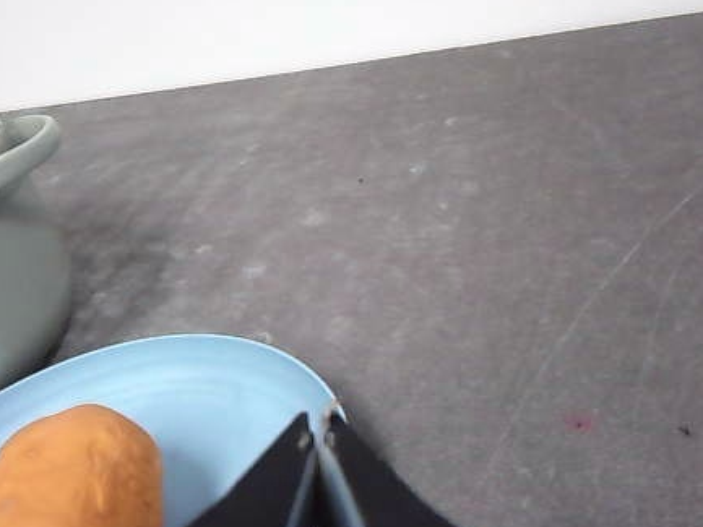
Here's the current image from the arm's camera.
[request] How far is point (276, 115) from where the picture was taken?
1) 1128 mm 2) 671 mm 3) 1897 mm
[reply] 2
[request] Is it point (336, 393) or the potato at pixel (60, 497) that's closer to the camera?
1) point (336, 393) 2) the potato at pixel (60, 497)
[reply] 2
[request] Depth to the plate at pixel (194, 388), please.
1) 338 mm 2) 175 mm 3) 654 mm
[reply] 1
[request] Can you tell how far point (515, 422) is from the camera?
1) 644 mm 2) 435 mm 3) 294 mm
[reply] 3
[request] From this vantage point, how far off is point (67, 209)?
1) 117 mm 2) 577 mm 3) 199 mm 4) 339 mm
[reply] 2
